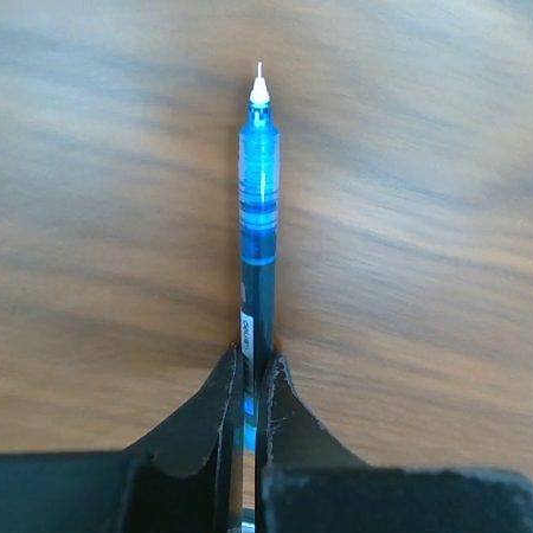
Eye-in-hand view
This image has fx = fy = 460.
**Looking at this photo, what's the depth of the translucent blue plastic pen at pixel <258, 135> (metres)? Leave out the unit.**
0.11

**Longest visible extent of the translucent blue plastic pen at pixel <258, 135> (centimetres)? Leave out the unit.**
9

